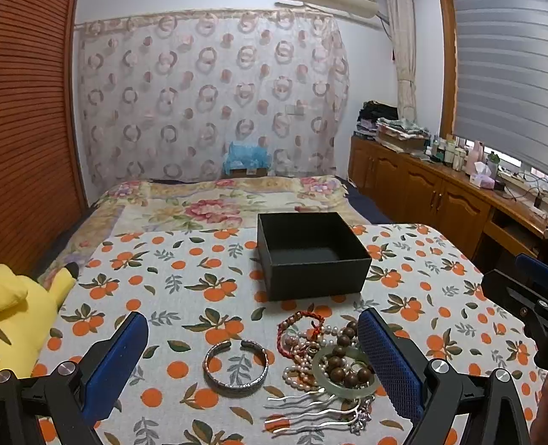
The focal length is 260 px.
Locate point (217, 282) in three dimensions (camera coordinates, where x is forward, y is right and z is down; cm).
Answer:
(33.4, -7.4, 7.9)

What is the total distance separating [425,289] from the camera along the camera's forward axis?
338mm

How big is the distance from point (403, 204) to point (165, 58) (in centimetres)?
212.7

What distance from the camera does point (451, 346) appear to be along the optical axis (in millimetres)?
242

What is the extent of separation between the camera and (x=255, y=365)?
0.23m

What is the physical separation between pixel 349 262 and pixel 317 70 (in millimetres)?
2165

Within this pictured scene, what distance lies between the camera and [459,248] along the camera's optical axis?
3.971 ft

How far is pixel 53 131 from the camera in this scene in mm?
784

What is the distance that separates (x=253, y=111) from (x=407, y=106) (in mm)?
1329

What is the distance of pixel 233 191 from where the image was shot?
1423 mm

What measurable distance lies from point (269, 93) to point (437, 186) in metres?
1.48

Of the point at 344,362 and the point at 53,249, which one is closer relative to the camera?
the point at 344,362

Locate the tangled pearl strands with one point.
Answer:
(303, 368)

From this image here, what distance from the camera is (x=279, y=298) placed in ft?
1.01

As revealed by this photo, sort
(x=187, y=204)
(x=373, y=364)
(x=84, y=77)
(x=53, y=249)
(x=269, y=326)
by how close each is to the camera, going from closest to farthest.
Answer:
(x=373, y=364), (x=269, y=326), (x=53, y=249), (x=187, y=204), (x=84, y=77)

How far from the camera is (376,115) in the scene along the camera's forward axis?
1990 millimetres

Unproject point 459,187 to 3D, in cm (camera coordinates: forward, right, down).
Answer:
(121.0, 106.9, -21.9)

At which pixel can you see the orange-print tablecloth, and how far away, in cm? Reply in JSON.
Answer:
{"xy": [177, 282], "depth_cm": 32.6}
